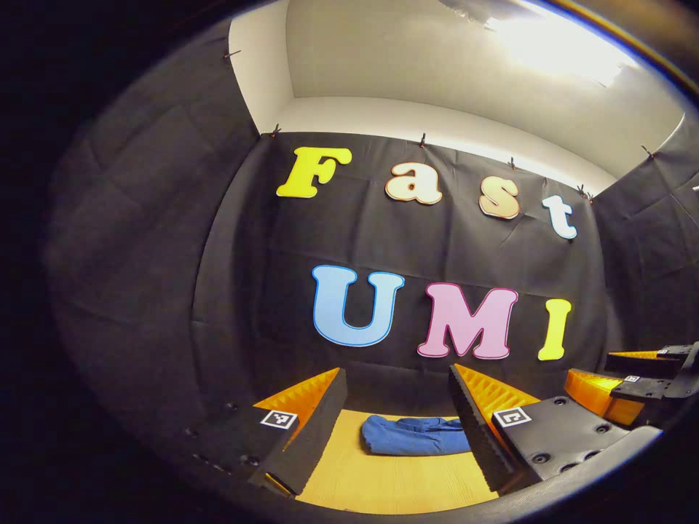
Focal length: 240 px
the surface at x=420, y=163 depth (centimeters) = 88.5
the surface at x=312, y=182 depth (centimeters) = 92.3
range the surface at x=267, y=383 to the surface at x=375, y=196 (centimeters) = 95.0
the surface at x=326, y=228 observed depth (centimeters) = 86.8
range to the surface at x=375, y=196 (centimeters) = 87.3
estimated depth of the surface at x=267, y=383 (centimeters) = 78.2
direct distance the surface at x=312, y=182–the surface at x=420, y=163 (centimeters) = 46.9
